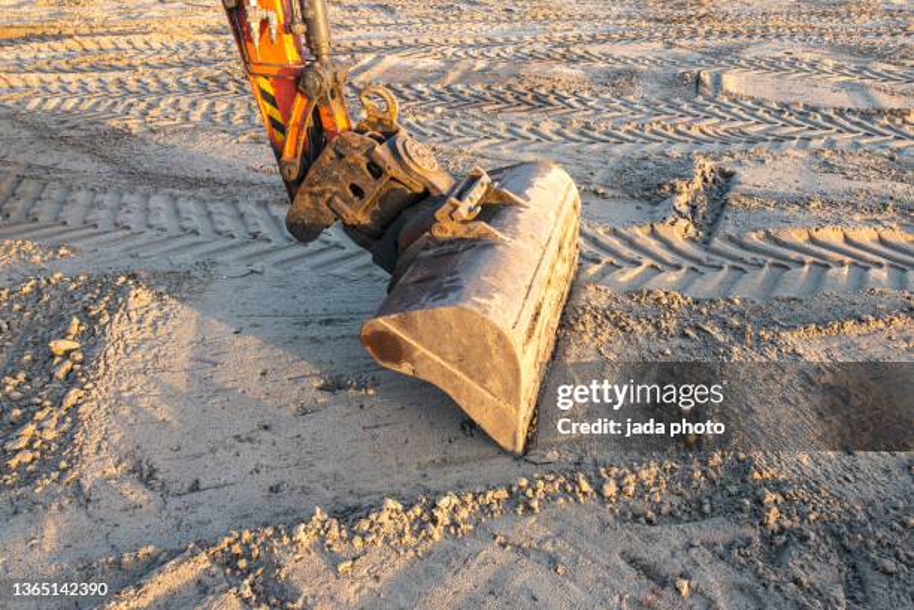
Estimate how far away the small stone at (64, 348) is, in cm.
373.6
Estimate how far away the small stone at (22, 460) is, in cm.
309.2
